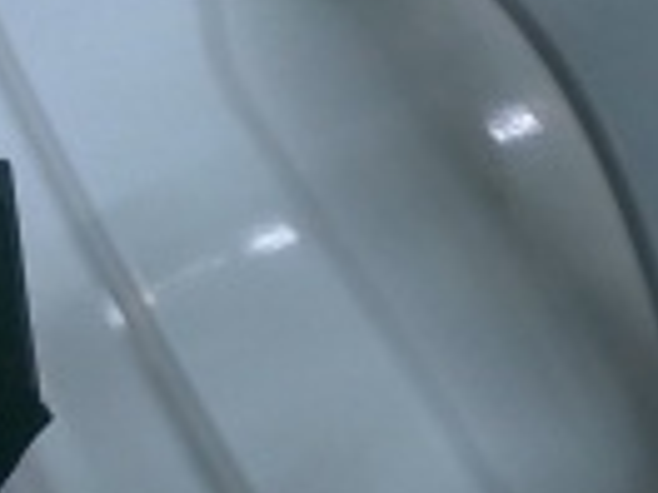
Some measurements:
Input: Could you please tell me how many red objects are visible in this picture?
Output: There are no red objects visible in the picture.
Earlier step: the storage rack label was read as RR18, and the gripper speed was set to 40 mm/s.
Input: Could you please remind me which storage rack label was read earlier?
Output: The label was RR18.
Input: How far off is the spot at pixel column 620, row 171 from whoever took this picture?
Output: approx. 0.110 metres
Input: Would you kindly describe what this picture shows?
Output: It is a blurry close-up of a smooth, shiny, pale grey surface with curved ridges and bright reflections, with a dark shape at the left edge.
Input: camera to pixel column 256, row 17 distance pls
Output: approx. 0.174 metres
